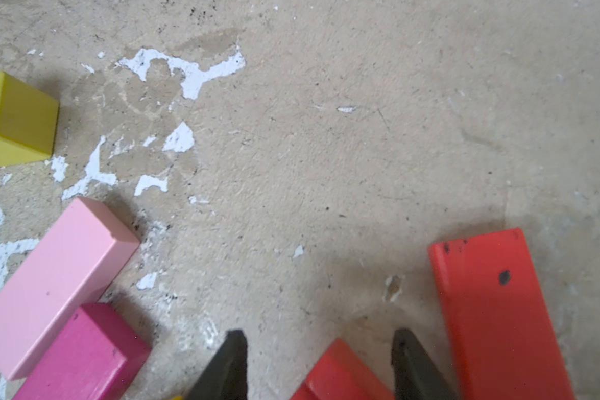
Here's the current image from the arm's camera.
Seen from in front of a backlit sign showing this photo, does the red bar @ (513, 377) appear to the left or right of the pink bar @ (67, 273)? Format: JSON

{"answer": "right"}

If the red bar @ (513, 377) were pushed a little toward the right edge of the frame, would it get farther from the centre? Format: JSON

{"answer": "yes"}

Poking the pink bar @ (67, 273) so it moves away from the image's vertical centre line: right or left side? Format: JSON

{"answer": "right"}

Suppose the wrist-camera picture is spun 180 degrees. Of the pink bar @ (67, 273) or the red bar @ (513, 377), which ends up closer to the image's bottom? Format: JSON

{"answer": "the pink bar"}

